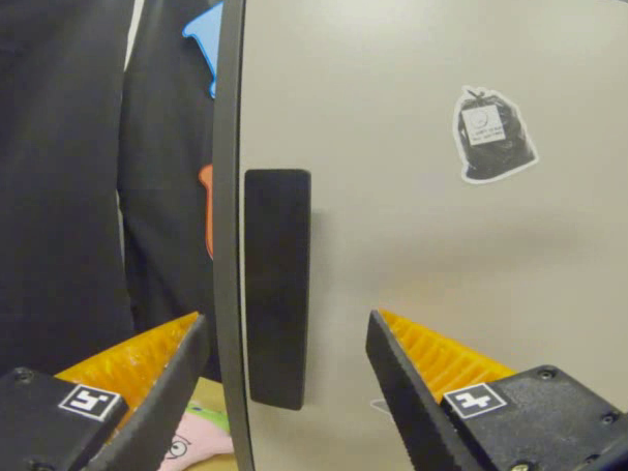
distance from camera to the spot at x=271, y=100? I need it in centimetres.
16.5
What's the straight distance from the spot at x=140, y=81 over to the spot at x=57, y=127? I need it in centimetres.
33.7
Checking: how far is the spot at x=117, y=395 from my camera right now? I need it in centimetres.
6.8
